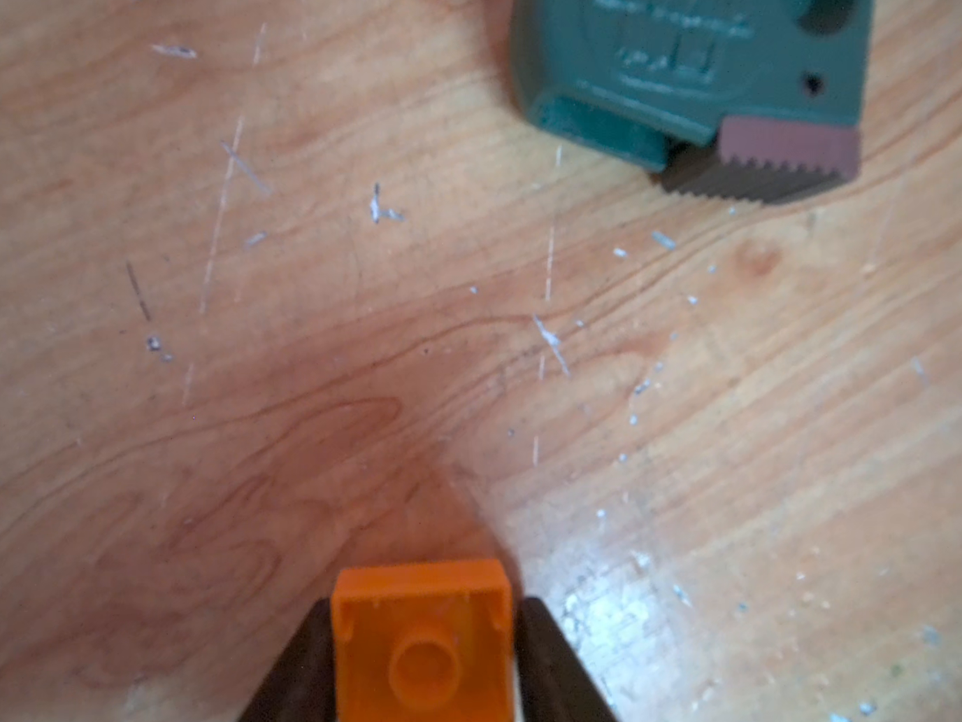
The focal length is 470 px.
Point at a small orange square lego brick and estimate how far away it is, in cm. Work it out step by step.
Location: (423, 620)
Opposite edges: (335, 673), (511, 662)
Size in pixels = sqrt((511 - 335)**2 + (673 - 662)**2) = 176 px
Actual size ~ 3.0 cm
Depth = focal length * actual size / size in pixels = 470 * 3.0 / 176 = 8.0 cm
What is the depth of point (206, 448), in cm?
9.3
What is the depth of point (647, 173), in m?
0.096
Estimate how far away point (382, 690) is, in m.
0.080
